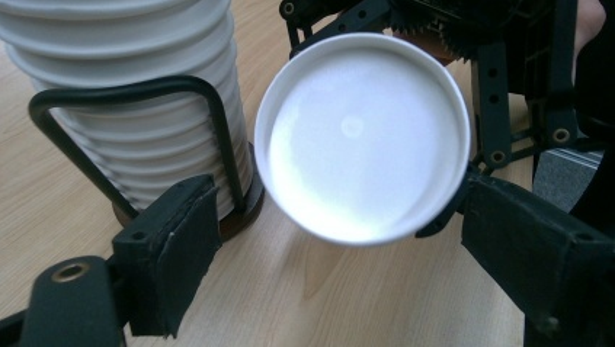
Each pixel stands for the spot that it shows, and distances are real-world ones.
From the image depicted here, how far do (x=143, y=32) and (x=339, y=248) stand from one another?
6.62 inches

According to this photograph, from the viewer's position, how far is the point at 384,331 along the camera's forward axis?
0.614 feet

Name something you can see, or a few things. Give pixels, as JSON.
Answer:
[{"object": "black wire holder", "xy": [143, 90]}]

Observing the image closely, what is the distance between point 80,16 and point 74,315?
8.9 centimetres

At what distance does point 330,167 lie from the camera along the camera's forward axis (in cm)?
10.3

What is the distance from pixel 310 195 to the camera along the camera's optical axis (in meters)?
0.10

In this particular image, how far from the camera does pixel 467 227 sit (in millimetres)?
96

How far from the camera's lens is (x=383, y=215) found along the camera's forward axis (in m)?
0.10

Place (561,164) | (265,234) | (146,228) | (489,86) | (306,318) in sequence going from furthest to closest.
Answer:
1. (561,164)
2. (265,234)
3. (306,318)
4. (489,86)
5. (146,228)

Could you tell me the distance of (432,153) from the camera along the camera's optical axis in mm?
97

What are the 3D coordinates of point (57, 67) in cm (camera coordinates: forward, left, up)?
(11.0, 8.8, 3.7)

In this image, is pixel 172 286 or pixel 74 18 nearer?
pixel 172 286

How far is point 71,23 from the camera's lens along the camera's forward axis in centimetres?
9.8

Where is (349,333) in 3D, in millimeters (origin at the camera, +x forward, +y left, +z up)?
(186, -25, -95)

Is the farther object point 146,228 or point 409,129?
point 409,129

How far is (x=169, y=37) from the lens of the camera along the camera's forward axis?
0.363ft

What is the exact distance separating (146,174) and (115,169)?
0.048 feet
